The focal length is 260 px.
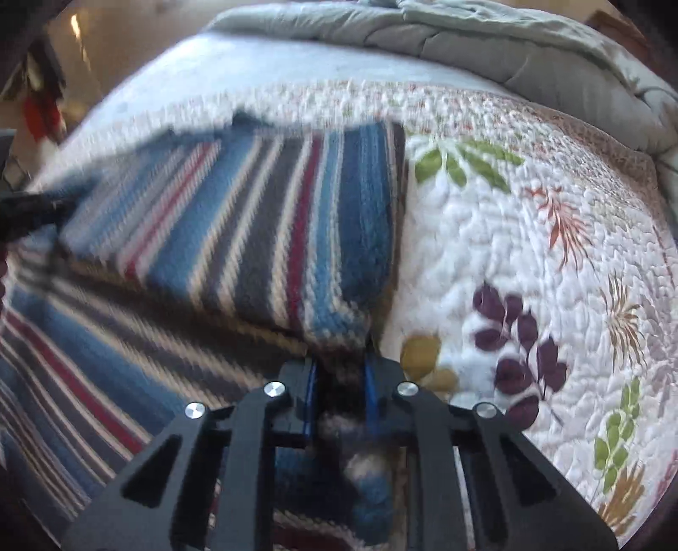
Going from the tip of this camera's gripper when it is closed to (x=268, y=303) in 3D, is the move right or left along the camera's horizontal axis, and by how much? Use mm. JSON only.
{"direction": "left", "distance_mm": 31}

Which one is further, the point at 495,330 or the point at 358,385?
the point at 495,330

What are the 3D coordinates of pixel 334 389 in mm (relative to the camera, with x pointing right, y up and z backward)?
(-3, -48, -104)

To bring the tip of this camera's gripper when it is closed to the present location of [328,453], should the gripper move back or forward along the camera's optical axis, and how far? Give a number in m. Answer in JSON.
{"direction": "back", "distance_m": 0.038}

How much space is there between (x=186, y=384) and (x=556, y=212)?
29.5 cm

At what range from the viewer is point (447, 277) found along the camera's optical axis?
0.466 ft

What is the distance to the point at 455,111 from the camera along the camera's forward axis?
0.239 m

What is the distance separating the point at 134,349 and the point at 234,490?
123 mm

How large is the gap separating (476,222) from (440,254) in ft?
0.140

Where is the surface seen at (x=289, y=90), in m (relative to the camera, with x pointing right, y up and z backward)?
(-0.073, 0.268, -0.296)

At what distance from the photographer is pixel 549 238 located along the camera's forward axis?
6.00 inches

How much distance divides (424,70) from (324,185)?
16.11 inches

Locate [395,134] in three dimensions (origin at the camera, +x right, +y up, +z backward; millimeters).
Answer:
(41, 107, -169)

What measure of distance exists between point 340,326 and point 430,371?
0.058 metres

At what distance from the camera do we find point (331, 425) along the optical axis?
0.097m

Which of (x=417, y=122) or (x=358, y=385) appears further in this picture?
(x=417, y=122)

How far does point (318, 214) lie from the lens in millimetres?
132

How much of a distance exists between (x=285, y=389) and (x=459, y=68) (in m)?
0.586

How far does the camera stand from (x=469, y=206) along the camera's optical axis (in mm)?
168

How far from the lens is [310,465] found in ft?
0.290

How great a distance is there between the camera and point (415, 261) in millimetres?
149

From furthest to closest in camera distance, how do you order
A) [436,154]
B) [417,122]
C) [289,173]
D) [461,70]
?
[461,70], [417,122], [436,154], [289,173]

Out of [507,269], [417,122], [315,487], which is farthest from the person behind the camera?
[417,122]

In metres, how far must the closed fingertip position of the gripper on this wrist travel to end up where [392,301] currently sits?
0.037

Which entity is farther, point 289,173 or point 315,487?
point 289,173

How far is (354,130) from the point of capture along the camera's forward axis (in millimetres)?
183

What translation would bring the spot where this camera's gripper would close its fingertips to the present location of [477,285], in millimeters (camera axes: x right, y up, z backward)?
(79, 32, -9)
